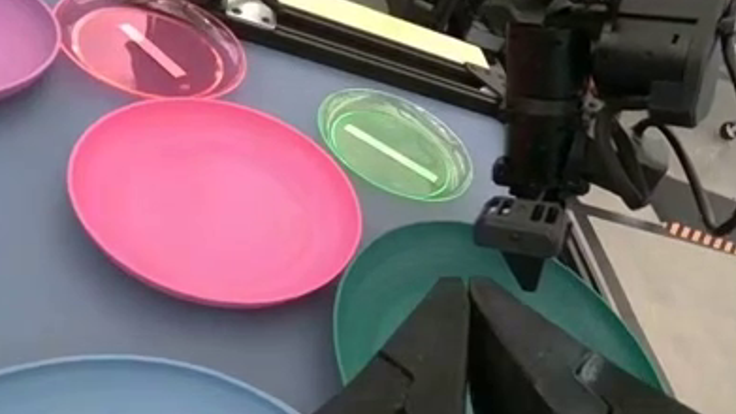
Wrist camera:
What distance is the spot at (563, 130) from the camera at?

16.0 in

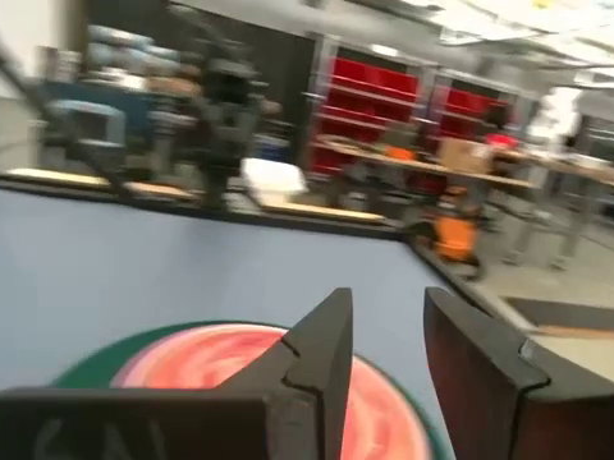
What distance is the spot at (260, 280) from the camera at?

21.1 in

